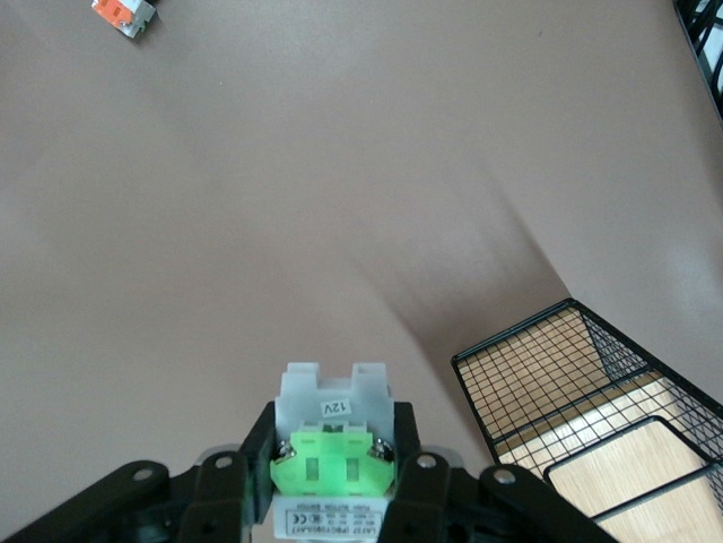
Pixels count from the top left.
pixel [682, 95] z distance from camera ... 44 cm
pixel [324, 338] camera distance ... 51 cm
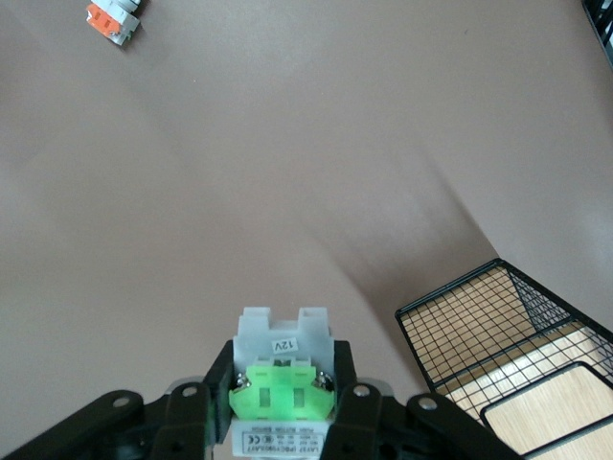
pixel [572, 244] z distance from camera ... 48 cm
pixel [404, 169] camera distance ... 46 cm
